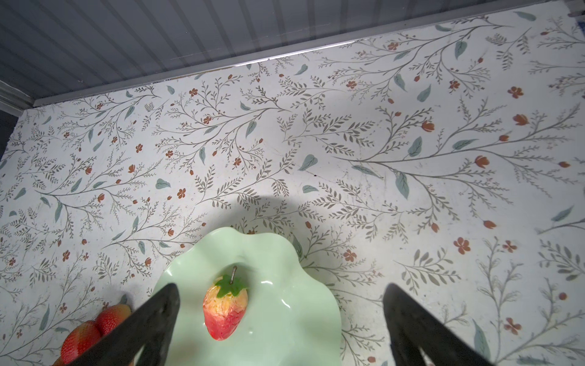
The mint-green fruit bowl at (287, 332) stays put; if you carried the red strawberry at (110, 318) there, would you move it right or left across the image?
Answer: right
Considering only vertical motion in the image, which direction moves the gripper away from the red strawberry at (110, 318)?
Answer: up
